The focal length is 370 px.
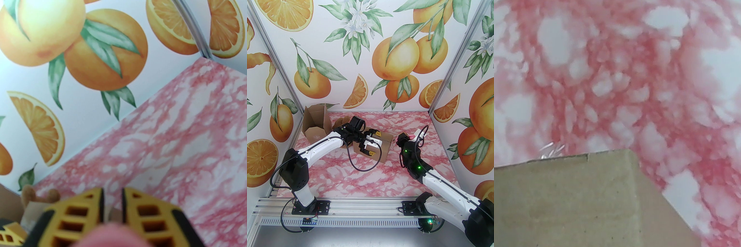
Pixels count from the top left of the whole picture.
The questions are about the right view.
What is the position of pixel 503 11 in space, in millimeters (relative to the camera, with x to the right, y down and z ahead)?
(-153, -161, 491)

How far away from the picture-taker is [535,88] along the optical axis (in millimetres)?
398

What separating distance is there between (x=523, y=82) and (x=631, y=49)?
12.8cm

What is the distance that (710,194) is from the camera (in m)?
0.281

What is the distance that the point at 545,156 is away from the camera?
0.353 metres

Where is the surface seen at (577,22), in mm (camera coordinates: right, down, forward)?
(-43, -117, 421)

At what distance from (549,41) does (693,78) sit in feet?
0.596

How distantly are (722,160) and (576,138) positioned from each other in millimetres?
137

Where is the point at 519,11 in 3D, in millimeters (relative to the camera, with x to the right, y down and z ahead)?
(-127, -154, 476)

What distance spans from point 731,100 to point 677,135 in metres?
0.057

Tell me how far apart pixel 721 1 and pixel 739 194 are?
199mm

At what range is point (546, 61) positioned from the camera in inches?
16.19

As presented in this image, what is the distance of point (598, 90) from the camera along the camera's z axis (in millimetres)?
365

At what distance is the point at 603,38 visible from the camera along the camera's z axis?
39.4 cm

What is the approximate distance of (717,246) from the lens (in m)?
0.260

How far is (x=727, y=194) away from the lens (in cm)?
27.5

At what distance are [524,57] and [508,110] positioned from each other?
7.0cm

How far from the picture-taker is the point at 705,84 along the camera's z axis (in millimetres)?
326
